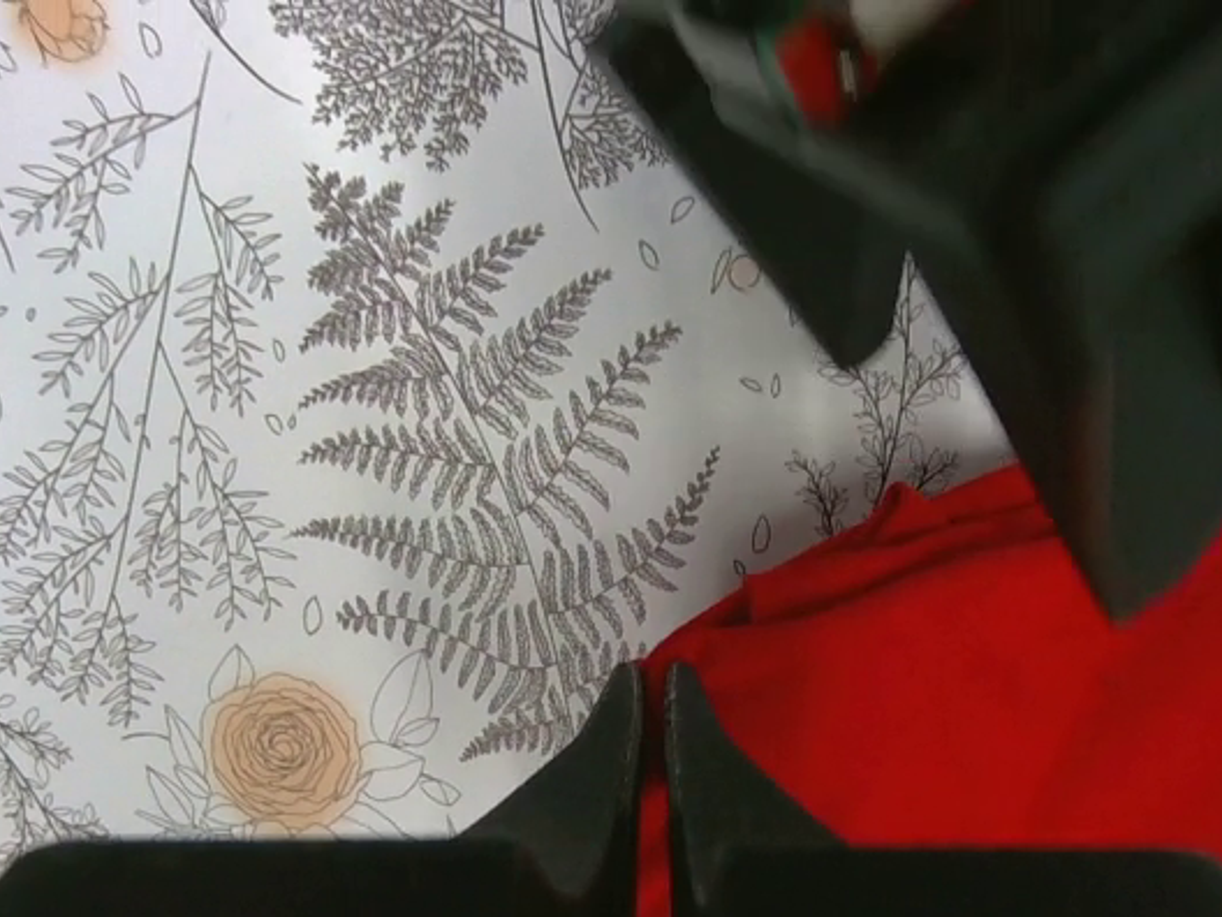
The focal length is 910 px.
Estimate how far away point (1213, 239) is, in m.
0.084
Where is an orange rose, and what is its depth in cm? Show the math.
Position in the image: (281, 739)
Edge pixels: (211, 768), (356, 739)
Size in the image = sqrt((356 - 211)^2 + (768 - 739)^2) = 148 px
Actual size ≈ 3.8 cm
Distance = focal length * actual size / size in the image = 910 * 3.8 / 148 = 23.4 cm
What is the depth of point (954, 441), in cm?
20.5
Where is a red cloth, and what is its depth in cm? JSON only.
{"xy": [929, 677], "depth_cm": 20.0}
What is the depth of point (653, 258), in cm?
20.1
